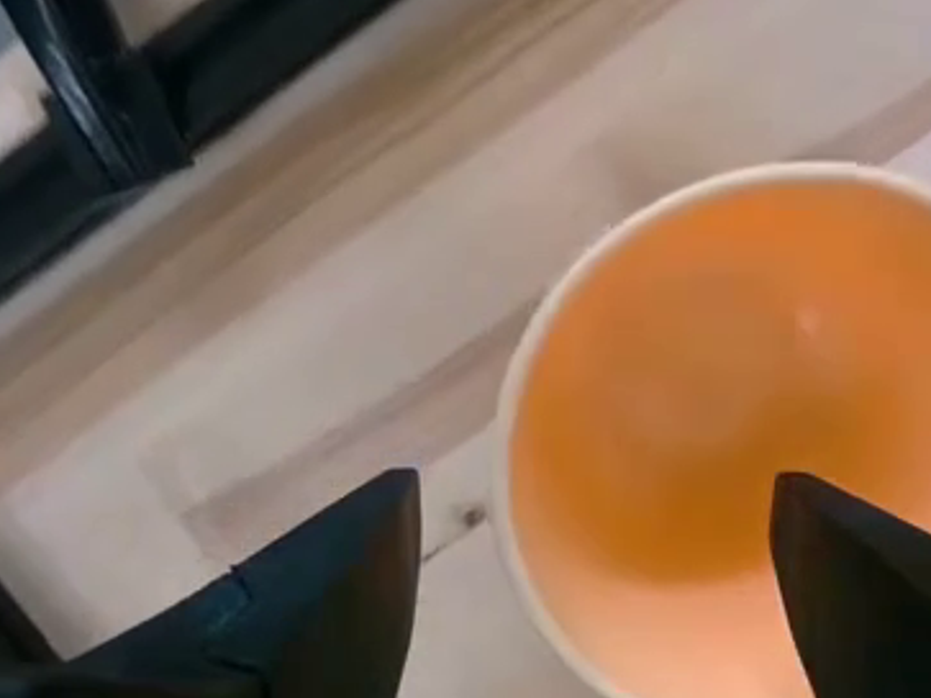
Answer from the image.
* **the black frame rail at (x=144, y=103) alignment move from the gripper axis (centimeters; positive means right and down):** -9.4, -4.9
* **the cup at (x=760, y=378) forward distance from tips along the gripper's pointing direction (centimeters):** 7.8
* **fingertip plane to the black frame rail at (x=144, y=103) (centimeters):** 9.0
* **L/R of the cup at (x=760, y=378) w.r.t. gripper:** right
